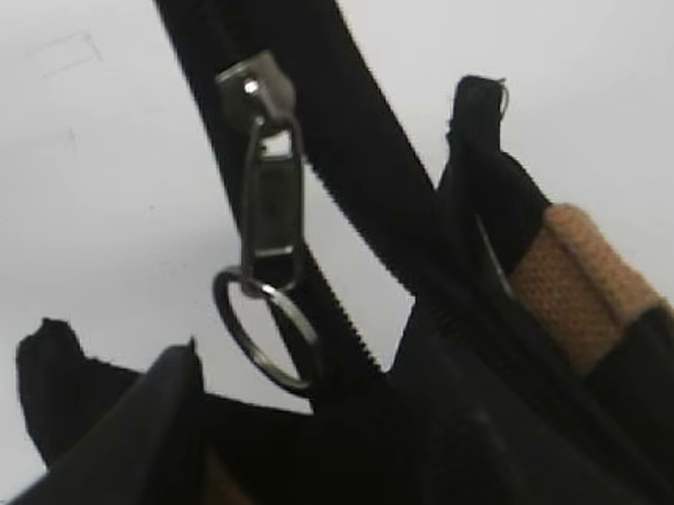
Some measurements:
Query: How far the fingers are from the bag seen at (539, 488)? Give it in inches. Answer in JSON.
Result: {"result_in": 1.9}
